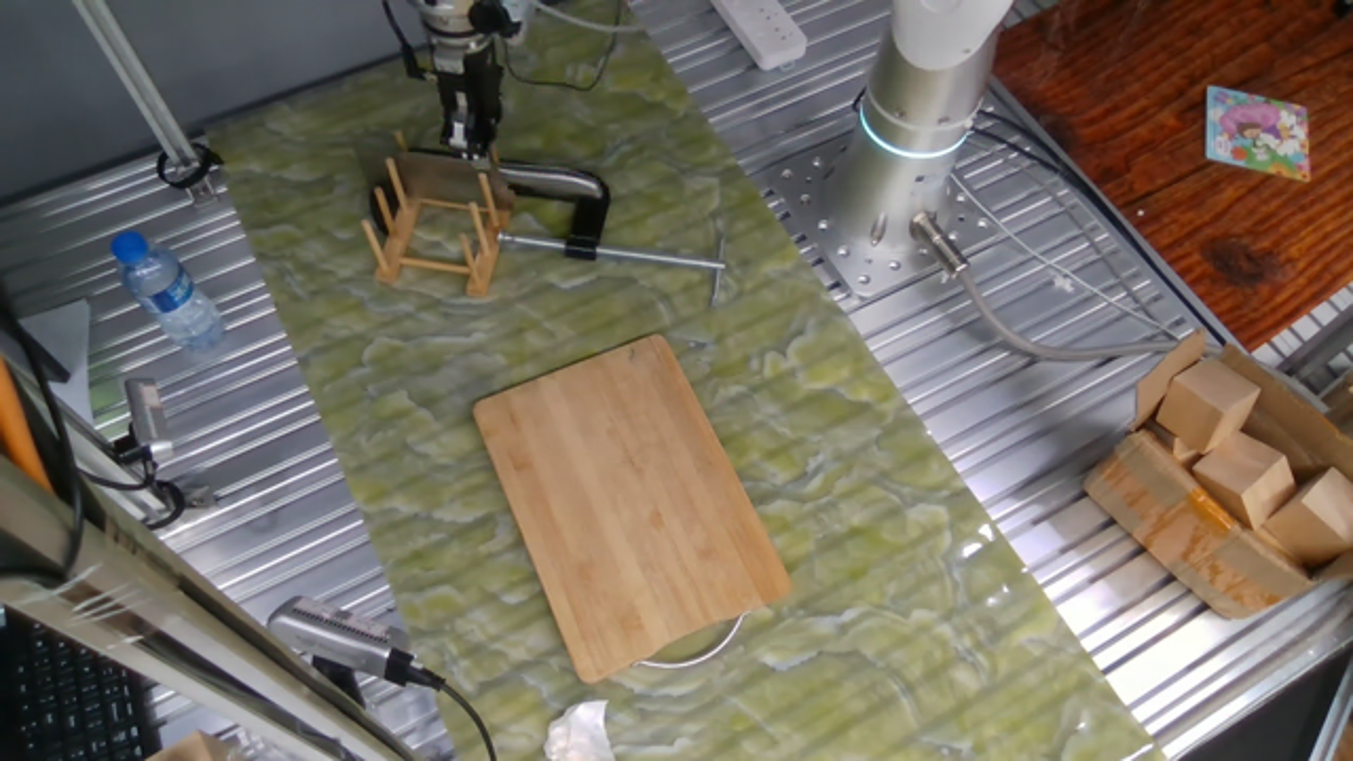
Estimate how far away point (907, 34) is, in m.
0.954
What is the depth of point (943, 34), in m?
0.926
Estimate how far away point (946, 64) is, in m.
0.959
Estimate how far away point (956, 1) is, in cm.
88.8
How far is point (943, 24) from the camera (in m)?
0.916
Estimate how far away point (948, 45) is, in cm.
93.5
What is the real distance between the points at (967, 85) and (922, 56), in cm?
6.4
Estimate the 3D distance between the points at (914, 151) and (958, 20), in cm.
18.9
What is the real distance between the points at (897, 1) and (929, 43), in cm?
5.1
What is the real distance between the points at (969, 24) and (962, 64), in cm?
6.2
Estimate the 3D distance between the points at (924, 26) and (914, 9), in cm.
1.9
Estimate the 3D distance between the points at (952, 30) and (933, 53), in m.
0.038
